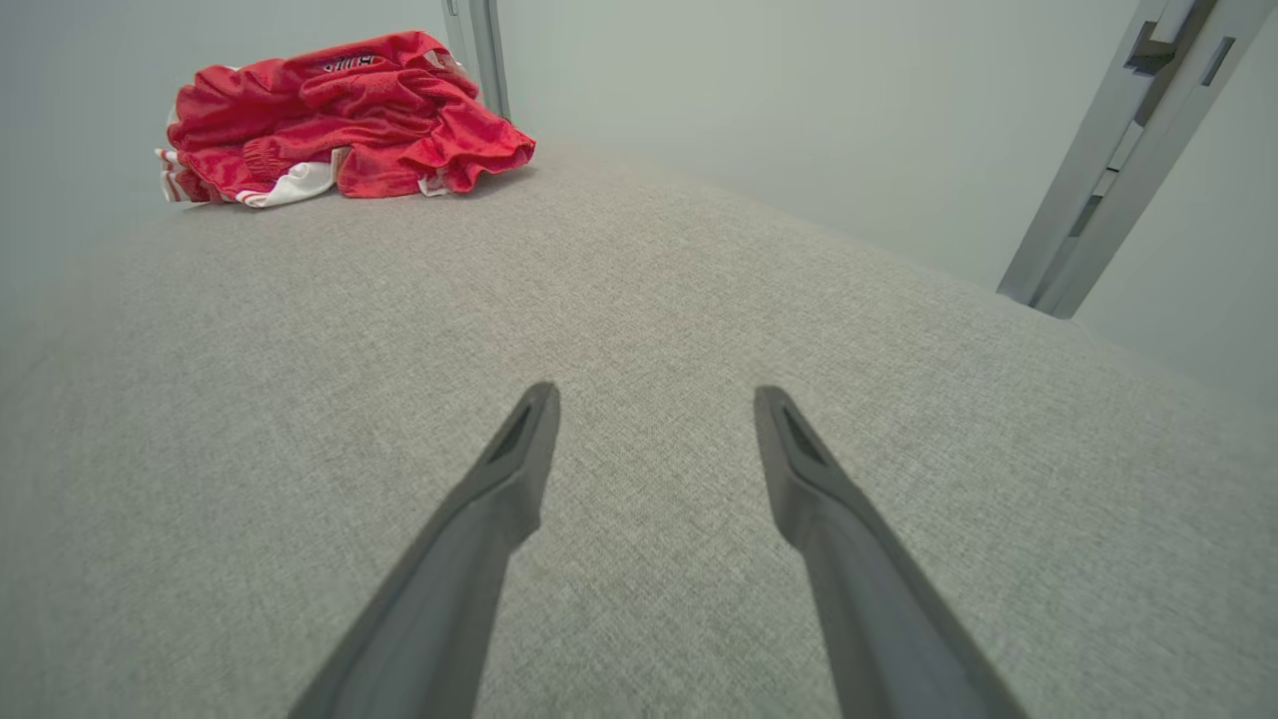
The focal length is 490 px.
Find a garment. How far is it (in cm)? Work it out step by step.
Location: (338, 110)
Edges: (338, 46), (348, 197)
Size in the image = sqrt((348 - 338)^2 + (197 - 46)^2) = 151 px
True size ≈ 10.9 cm
Depth = focal length * true size / size in the image = 490 * 10.9 / 151 = 35.4 cm
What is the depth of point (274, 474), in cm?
17.9
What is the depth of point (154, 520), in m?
0.169
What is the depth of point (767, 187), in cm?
68.8
